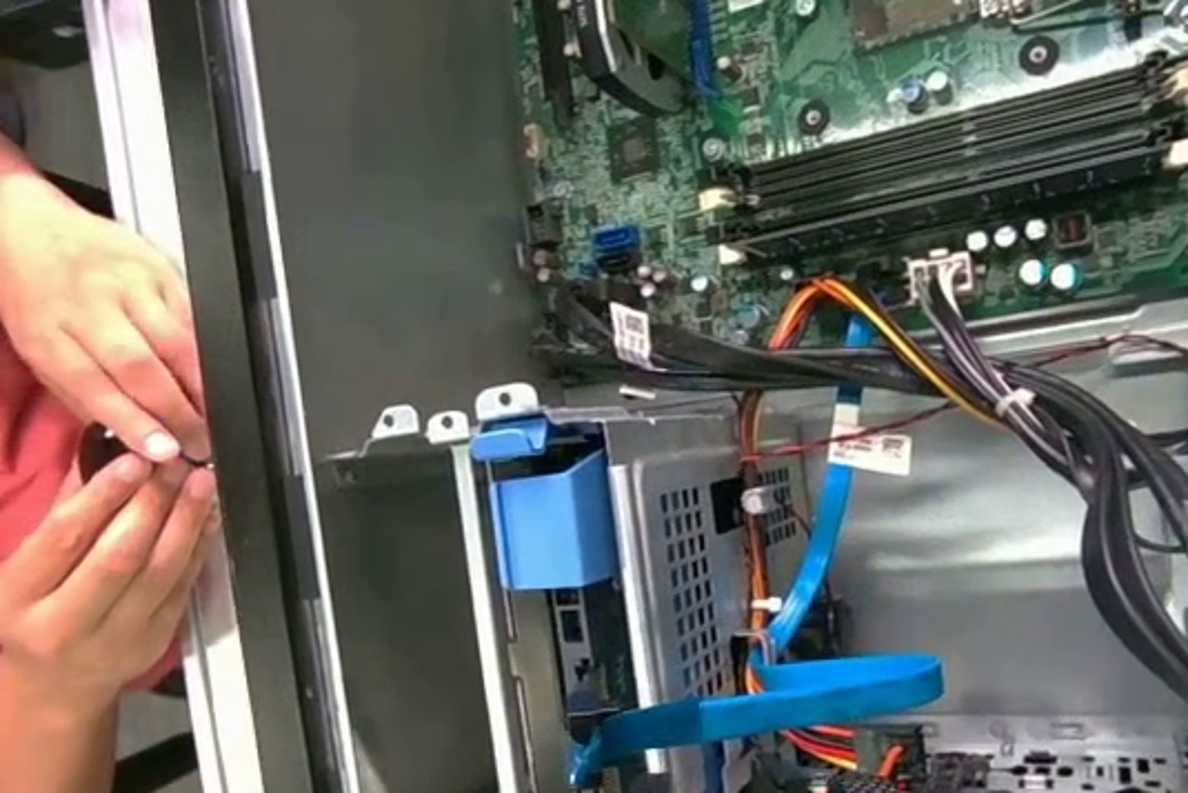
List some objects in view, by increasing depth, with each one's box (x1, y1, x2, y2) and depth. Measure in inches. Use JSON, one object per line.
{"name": "blue plastic drive caddy", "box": [471, 415, 617, 591], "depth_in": 8.0}
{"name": "silver metal bracket", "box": [475, 382, 542, 422], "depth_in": 8.1}
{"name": "silver metal bracket", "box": [426, 411, 471, 444], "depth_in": 8.4}
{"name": "silver metal bracket", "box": [371, 404, 422, 442], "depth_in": 8.6}

